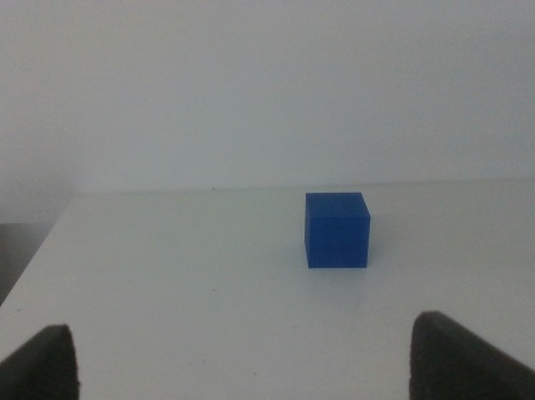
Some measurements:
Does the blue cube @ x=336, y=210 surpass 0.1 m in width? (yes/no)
no
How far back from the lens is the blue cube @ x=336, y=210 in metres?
About 0.472 m from the camera.
